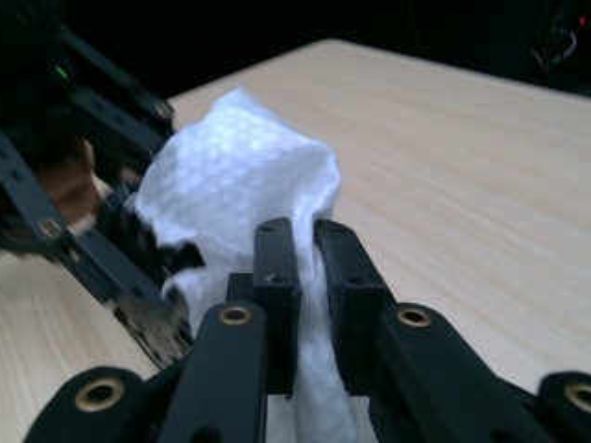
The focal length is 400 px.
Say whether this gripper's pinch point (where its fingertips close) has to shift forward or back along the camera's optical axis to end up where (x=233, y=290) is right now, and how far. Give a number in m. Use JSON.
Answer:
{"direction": "back", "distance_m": 0.029}

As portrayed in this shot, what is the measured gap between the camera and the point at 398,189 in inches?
13.17

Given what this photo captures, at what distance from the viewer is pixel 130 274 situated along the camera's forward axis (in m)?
0.123

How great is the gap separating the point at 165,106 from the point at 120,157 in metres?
0.030

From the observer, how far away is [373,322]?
0.077m

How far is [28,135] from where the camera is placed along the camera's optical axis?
150mm

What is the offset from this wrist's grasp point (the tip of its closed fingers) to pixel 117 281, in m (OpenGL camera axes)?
(-0.055, -0.012, -0.009)

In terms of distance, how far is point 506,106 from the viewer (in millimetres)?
429

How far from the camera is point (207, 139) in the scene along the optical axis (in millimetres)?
116

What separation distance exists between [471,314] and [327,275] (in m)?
0.185

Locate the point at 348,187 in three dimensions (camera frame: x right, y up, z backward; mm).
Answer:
(43, 29, -342)

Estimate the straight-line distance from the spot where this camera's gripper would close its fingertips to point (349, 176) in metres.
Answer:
0.248

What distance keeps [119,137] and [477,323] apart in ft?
0.698

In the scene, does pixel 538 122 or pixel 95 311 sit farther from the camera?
pixel 538 122

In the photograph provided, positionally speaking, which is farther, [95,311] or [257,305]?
[95,311]

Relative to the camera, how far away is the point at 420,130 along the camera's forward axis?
40.5 centimetres

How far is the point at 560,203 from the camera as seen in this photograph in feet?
1.019

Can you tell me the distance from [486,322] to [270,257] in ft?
0.649

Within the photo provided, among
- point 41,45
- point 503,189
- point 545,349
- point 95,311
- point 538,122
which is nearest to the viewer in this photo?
point 41,45

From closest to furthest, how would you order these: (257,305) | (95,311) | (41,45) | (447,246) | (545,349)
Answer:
(257,305)
(41,45)
(545,349)
(95,311)
(447,246)

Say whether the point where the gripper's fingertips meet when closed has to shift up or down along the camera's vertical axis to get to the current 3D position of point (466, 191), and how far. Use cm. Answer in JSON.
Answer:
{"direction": "up", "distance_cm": 3.0}

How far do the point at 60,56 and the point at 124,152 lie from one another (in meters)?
0.045

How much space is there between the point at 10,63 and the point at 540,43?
5.834 feet

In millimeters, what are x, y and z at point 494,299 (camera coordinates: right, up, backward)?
(117, -47, -249)

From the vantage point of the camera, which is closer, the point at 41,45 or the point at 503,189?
the point at 41,45

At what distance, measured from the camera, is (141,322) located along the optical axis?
0.139 metres

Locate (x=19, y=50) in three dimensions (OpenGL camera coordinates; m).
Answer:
(-0.102, 0.063, -0.139)
